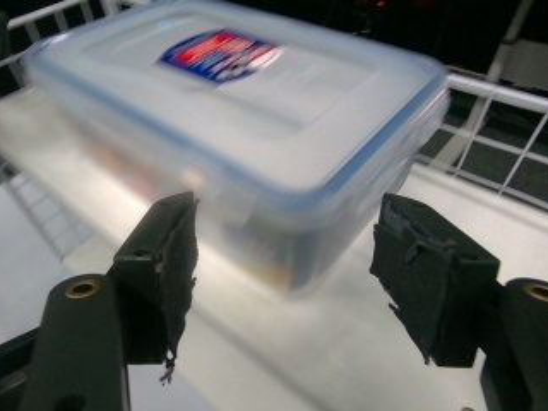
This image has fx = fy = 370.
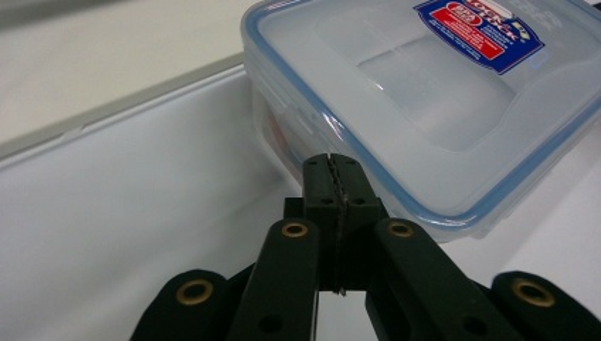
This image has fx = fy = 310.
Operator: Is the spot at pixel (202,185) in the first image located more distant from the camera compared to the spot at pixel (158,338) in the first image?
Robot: yes
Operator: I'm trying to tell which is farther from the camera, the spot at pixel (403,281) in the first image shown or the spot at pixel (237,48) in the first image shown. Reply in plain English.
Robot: The more distant is the spot at pixel (237,48) in the first image shown.
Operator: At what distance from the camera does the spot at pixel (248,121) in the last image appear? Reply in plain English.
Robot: Roughly 183mm from the viewpoint.
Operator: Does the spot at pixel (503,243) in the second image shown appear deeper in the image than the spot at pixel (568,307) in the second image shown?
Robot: yes
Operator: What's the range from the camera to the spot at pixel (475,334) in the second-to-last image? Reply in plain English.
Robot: About 77mm from the camera.
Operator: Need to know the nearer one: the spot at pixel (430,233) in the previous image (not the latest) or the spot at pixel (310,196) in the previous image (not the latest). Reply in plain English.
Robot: That would be the spot at pixel (430,233) in the previous image (not the latest).
